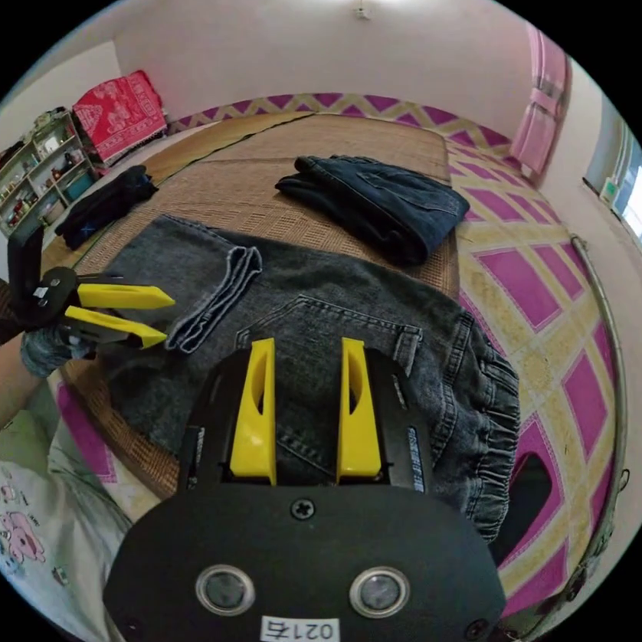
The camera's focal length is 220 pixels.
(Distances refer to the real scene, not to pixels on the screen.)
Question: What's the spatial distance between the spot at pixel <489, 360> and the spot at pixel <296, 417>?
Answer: about 20.1 centimetres

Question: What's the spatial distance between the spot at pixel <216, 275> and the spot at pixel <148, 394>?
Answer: about 18.7 centimetres

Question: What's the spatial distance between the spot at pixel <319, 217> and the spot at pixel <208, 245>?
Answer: about 20.0 centimetres

